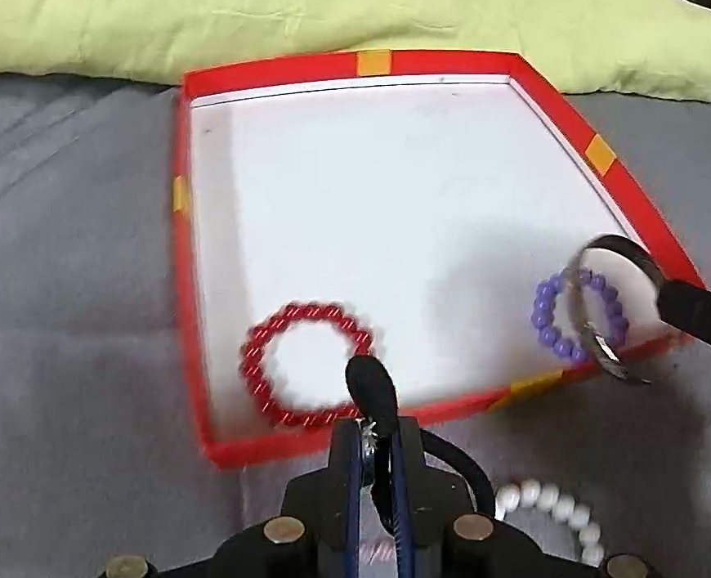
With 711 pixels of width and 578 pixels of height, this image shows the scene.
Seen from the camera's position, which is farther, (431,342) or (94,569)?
(431,342)

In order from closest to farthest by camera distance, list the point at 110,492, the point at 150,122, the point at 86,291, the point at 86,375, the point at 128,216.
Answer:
the point at 110,492
the point at 86,375
the point at 86,291
the point at 128,216
the point at 150,122

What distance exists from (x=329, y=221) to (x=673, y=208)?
0.256m

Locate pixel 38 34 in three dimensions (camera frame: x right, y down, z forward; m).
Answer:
(-0.224, -0.181, 0.269)

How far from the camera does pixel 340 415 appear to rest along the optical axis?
205mm

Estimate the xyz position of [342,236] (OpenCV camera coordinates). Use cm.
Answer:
(-0.7, -2.8, 26.8)

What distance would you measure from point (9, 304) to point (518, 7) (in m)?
0.454

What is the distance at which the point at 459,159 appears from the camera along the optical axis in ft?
1.026

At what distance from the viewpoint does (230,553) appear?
0.065 metres

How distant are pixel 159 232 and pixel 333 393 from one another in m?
0.137

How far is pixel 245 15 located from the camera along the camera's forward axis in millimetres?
314

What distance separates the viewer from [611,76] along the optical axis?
0.388 meters

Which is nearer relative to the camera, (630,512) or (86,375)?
(630,512)

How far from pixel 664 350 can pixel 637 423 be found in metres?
0.047

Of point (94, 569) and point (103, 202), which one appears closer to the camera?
point (94, 569)

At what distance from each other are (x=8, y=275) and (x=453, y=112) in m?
0.314

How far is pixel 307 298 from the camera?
24.3cm

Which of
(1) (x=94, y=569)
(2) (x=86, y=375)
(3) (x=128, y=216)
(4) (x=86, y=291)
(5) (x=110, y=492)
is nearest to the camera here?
(1) (x=94, y=569)

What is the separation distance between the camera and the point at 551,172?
0.314m

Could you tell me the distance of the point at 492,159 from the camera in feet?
1.034

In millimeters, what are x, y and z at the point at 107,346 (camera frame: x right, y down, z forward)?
(-122, 27, 223)

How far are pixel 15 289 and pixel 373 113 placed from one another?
0.259 meters

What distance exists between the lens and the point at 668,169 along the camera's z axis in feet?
1.139
